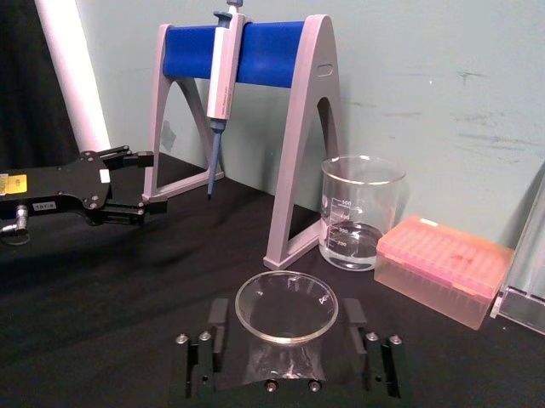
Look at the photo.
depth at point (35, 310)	34 cm
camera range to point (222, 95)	39 cm
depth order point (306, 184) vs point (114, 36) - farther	point (114, 36)
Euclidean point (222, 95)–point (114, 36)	58 cm
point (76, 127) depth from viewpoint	95 cm
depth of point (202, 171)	70 cm
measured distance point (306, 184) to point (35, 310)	38 cm
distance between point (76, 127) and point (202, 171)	50 cm
